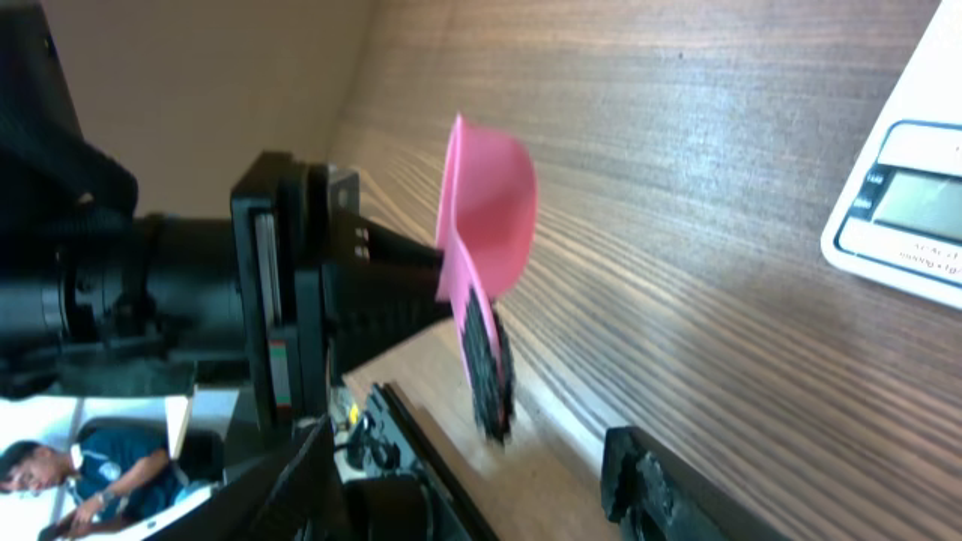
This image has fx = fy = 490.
Question: how far to strafe and how far to raise or lower to aim at the scale near column 893, row 227
Answer: 0.165 meters to the right, then 0.007 meters up

Question: Operator question: how far should I jog the arm left/right and up/down to center on the pink scoop near column 489, row 190?
Answer: 0.004 meters to the right, then 0.024 meters up

Question: What distance along the pointing axis separates the jaws from the scale near column 893, row 227?
Answer: 0.111 meters

Question: Looking down the gripper's axis, how far ahead of the tips is the pink scoop near column 489, row 190?
Answer: 0.099 meters

